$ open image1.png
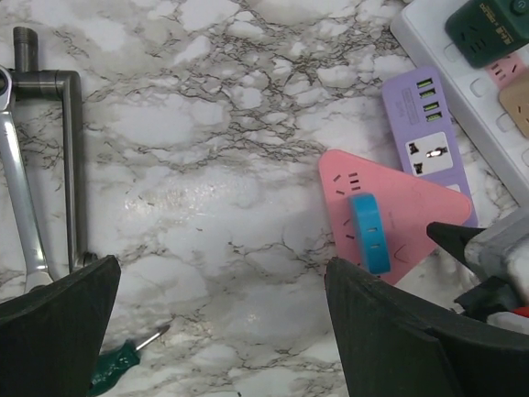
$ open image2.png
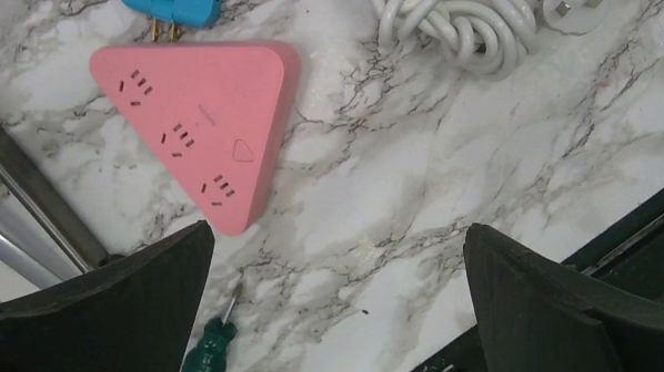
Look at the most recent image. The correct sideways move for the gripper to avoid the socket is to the right.
